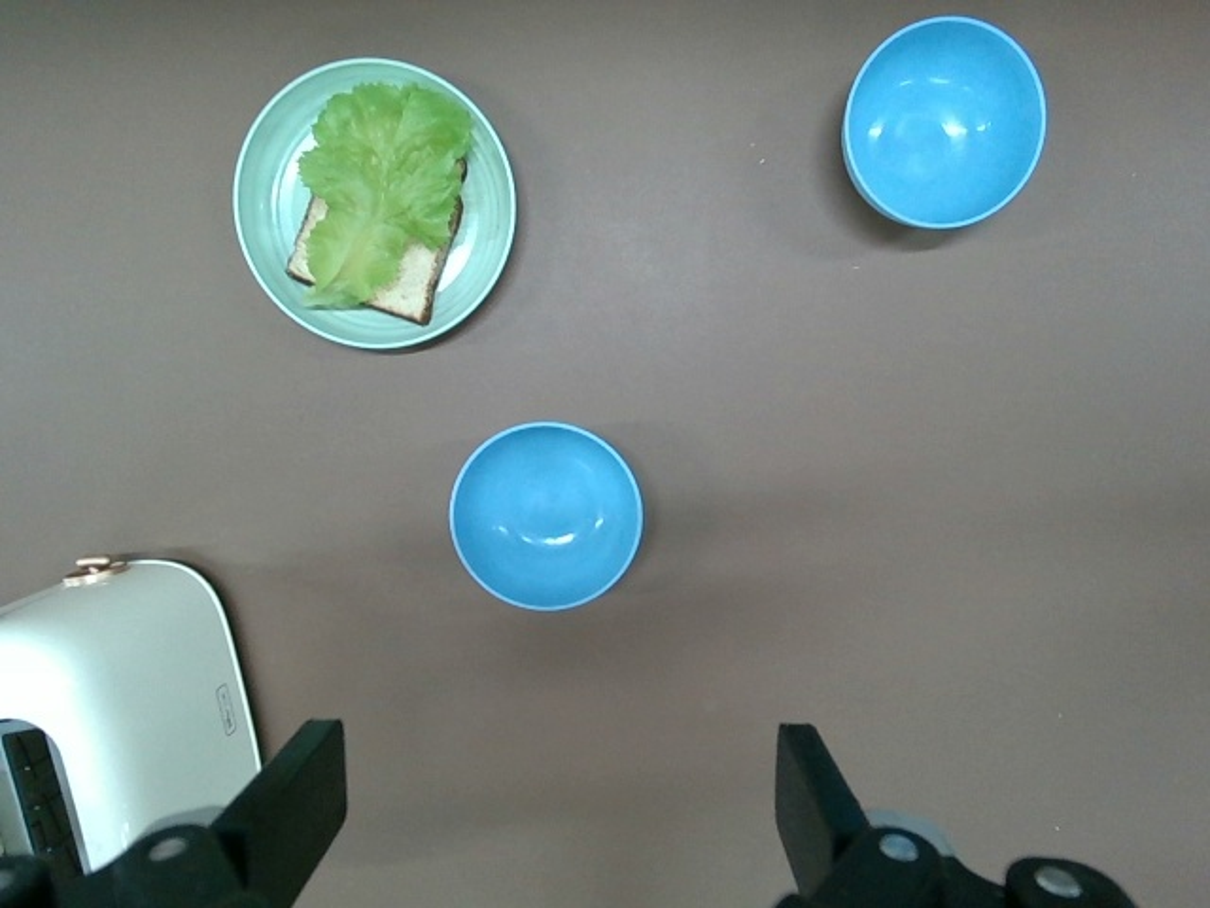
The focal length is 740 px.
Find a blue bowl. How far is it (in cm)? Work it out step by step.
Pixel: (942, 133)
Edges: (844, 122), (1044, 122)
Size in the image = 1044 - 844 = 200 px
Physical size ≈ 13.1 cm
Depth = focal length × physical size / size in the image = 740 × 13.1 / 200 = 48.5 cm
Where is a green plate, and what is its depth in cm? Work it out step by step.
Pixel: (271, 197)
Edges: (374, 59), (374, 349)
Size in the image = 349 - 59 = 290 px
Physical size ≈ 20.2 cm
Depth = focal length × physical size / size in the image = 740 × 20.2 / 290 = 51.5 cm
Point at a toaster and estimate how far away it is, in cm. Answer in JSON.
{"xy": [127, 736], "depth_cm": 43.8}
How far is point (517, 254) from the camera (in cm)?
54.4
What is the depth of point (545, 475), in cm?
55.0
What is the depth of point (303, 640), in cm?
57.8
